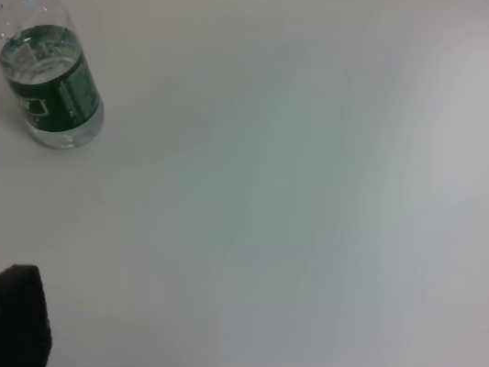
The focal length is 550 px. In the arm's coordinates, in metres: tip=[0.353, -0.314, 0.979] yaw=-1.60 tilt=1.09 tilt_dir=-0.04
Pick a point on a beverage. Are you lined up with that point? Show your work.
Beverage: at (38, 61)
Going straight down, the gripper lands: below the image
Error right in the image ≈ -0.146 m
Error up in the image ≈ 0.228 m
Image right, in the arm's axes = (cos(yaw), sin(yaw)) = (cos(-1.60), sin(-1.60)) = (-0.029, -1.000)
Image up, in the arm's axes = (-sin(yaw), cos(yaw)) = (1.000, -0.029)
Move = error right × image right + error up × image up = -0.146 × (-0.029, -1.000) + 0.228 × (1.000, -0.029) = (0.232, 0.139) m
Target = tip + move = (0.353, -0.314) + (0.232, 0.139) = (0.585, -0.175) m
Length of the move = √(0.232² + 0.139²) = 0.270 m
Lined up (within 0.02 m)? 0.270 ≥ 0.02, so no
